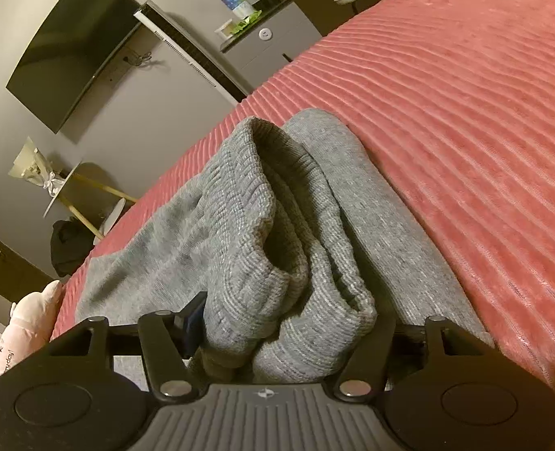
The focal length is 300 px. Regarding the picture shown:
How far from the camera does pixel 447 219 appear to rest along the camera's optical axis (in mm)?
145

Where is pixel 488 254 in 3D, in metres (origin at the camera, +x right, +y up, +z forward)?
(0.100, -0.013, 0.119)

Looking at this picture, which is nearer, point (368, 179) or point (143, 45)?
point (368, 179)

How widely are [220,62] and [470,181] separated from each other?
1.552 metres

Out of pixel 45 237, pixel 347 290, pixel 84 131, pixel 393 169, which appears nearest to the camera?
pixel 347 290

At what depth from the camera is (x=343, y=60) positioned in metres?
0.347

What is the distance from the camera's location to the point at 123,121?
168.8 centimetres

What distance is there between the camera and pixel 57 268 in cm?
172.9

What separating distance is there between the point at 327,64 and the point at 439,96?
0.210 m

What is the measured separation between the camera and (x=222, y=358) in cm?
10.3

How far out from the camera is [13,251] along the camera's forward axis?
2.080 m

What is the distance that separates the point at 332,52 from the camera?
1.268 ft

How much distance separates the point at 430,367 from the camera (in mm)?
61

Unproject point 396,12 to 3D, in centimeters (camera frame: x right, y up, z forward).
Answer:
(17.3, 30.7, 33.5)

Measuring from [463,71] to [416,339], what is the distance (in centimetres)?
22.6

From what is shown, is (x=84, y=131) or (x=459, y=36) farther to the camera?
(x=84, y=131)

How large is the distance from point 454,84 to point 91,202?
2.281m
